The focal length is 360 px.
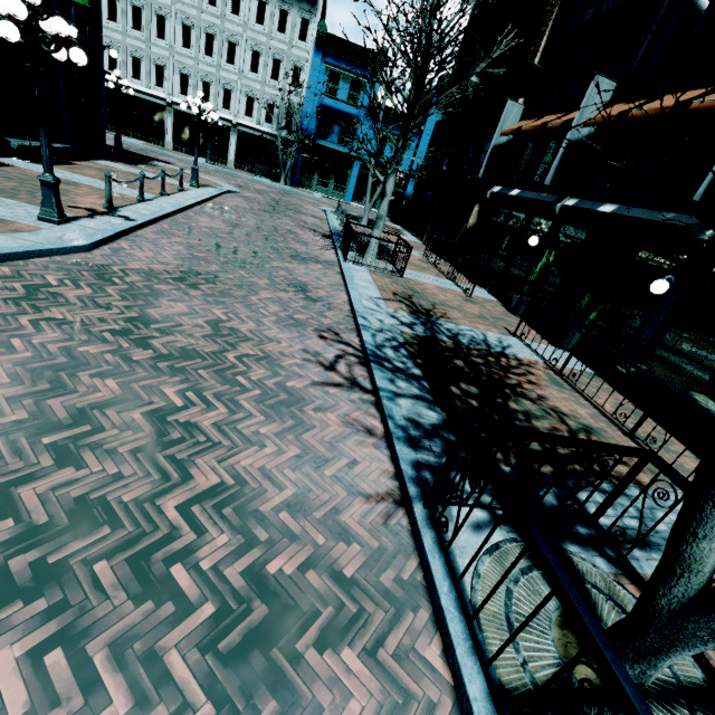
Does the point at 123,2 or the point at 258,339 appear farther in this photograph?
the point at 123,2

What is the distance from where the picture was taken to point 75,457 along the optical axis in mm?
3014

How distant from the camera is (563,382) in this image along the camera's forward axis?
7.52 meters

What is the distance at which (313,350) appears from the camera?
5906 millimetres

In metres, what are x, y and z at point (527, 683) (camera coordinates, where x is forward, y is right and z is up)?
(2.33, 1.11, -2.12)

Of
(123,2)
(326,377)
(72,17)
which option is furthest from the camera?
(123,2)

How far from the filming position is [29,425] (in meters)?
3.16

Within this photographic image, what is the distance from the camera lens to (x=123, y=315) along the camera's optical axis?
520 centimetres

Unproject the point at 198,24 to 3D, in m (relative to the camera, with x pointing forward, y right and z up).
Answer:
(26.34, -11.73, 24.57)

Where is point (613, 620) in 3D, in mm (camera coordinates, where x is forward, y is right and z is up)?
(2906, 2084, -2139)

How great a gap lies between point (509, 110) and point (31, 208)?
53.5 ft

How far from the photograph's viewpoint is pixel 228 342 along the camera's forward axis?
5.36 meters

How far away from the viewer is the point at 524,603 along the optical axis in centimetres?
282

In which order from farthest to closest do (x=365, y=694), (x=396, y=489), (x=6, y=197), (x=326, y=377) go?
(x=6, y=197), (x=326, y=377), (x=396, y=489), (x=365, y=694)

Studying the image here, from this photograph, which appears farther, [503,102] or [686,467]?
[503,102]

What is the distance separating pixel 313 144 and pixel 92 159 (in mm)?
19475

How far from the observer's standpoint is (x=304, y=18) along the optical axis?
88.6 feet

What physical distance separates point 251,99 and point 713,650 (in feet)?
121

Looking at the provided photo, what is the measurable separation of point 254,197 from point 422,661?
21.6 m

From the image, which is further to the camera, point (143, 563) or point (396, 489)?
point (396, 489)

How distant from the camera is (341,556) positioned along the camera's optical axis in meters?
2.90

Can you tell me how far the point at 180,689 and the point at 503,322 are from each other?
10.4 meters

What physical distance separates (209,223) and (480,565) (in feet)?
39.3
